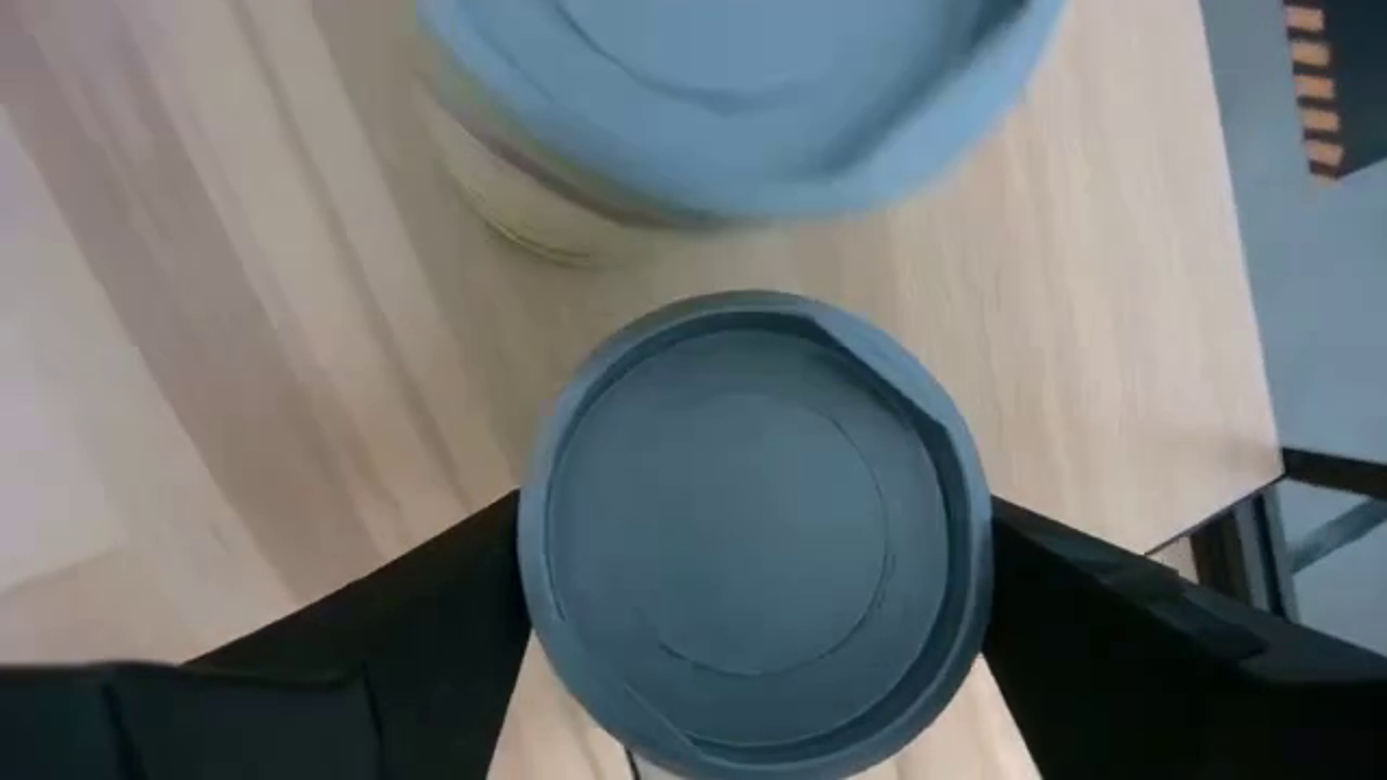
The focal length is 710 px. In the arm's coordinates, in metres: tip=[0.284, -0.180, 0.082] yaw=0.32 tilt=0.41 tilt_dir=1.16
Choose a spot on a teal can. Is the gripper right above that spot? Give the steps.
Teal can: at (757, 531)
Going straight down, the gripper lands at: (757, 514)
Error right in the image ≈ -0.005 m
Error up in the image ≈ 0.001 m
Image right, in the arm's axes = (cos(yaw), sin(yaw)) = (cos(0.32), sin(0.32)) = (0.949, 0.315)
Image up, in the arm's axes = (-sin(yaw), cos(yaw)) = (-0.315, 0.949)
Move = error right × image right + error up × image up = -0.005 × (0.949, 0.315) + 0.001 × (-0.315, 0.949) = (-0.005, -0.001) m
Goal = tip + move = (0.284, -0.180) + (-0.005, -0.001) = (0.279, -0.181) m
Distance to move = √((-0.005)² + (-0.001)²) = 0.005 m
Lined up (within 0.02 m)? 0.005 < 0.02, so yes
